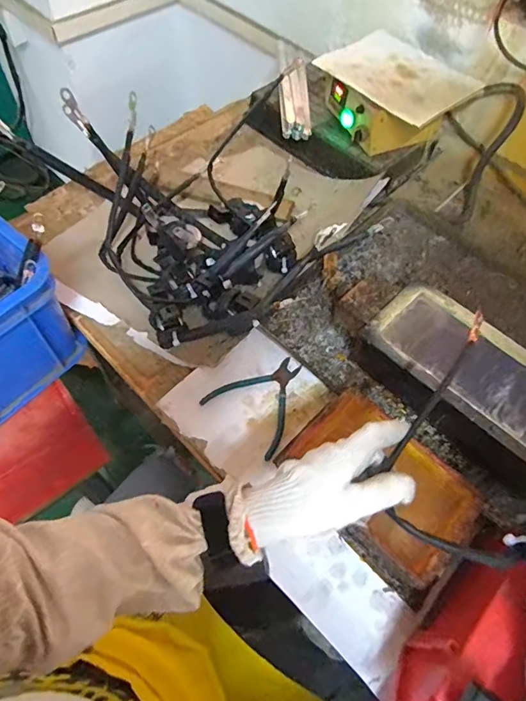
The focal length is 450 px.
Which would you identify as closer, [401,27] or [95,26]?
[401,27]

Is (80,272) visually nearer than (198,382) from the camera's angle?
No

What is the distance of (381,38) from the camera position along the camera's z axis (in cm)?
89.6

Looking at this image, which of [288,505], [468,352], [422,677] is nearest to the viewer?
[288,505]

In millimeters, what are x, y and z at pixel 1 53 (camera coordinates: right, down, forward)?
(-808, -919, 1391)

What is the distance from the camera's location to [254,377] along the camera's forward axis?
2.141 feet

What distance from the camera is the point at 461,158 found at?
0.95 meters

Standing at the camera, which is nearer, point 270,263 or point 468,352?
point 468,352

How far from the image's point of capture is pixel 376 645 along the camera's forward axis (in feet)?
1.61

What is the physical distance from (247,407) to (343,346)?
0.18m

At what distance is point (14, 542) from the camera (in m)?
0.32

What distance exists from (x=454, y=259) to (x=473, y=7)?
0.46 meters

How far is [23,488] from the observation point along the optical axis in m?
0.64

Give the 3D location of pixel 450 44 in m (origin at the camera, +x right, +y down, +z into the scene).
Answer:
(0.357, -0.583, 0.856)

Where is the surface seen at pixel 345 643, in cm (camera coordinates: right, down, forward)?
(8.9, 31.9, 49.0)

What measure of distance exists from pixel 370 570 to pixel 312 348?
30.7cm

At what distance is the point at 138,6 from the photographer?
1.19 meters

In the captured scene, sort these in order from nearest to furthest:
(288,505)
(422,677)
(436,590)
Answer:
(288,505) < (422,677) < (436,590)

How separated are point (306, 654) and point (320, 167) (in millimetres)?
878

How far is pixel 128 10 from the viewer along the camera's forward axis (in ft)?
3.88

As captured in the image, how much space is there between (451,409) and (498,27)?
2.188ft

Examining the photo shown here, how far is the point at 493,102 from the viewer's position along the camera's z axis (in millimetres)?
861

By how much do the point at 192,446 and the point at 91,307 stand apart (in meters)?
0.30
